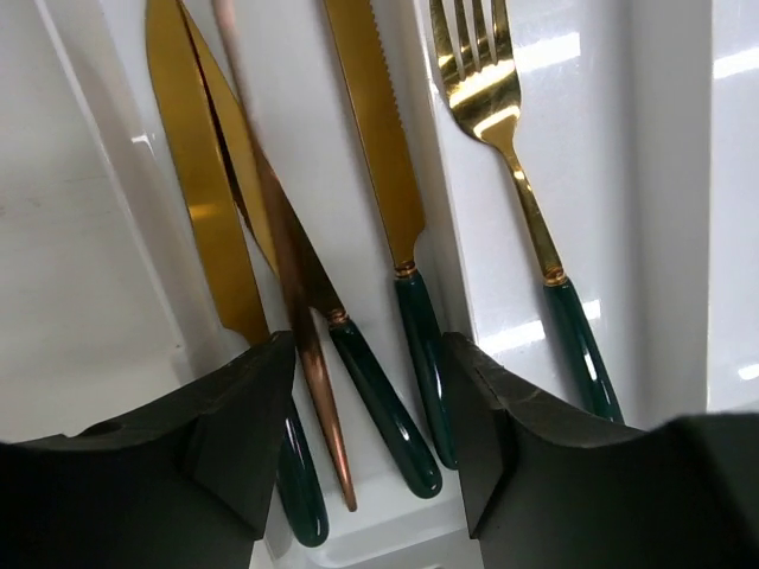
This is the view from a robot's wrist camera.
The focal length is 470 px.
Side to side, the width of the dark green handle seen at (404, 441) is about 0.5 in.
